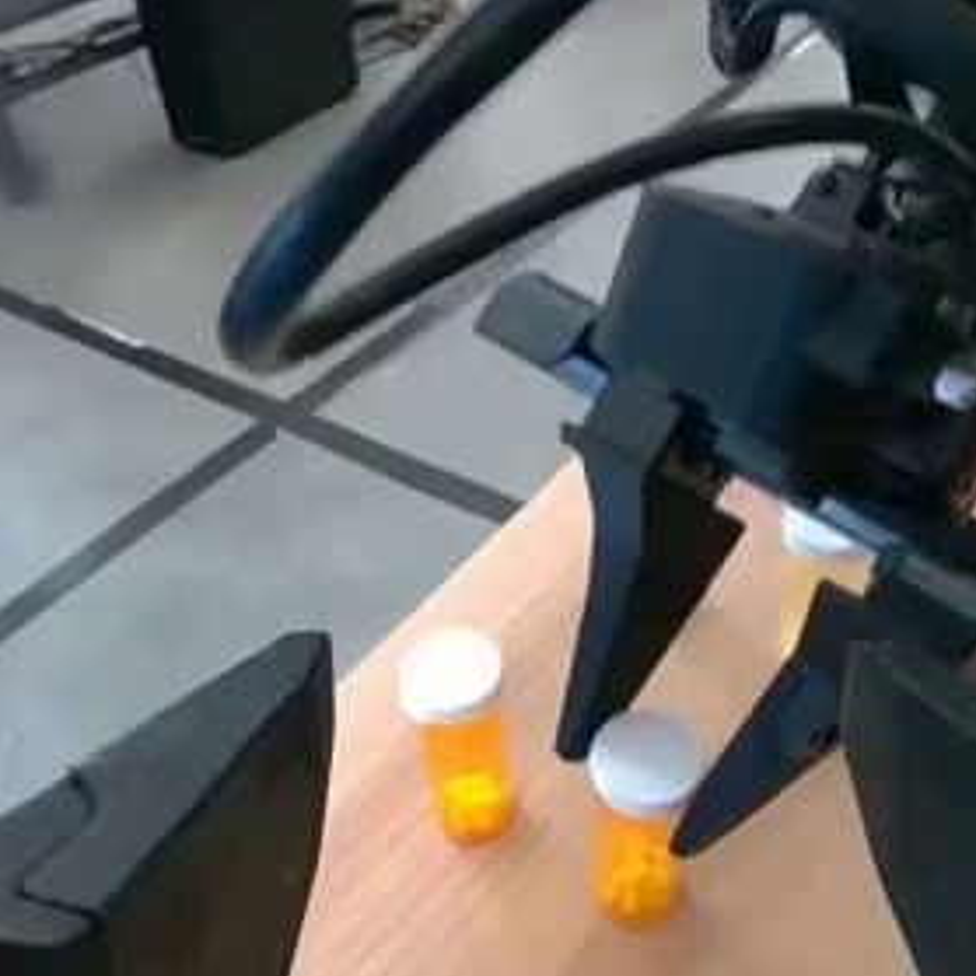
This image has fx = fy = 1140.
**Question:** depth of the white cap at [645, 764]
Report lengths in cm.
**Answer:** 26.1 cm.

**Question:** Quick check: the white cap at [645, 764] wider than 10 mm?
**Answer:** Yes.

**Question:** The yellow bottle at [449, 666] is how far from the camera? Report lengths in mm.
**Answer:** 291 mm.

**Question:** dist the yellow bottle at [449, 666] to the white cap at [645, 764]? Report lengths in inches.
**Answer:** 2.3 in.

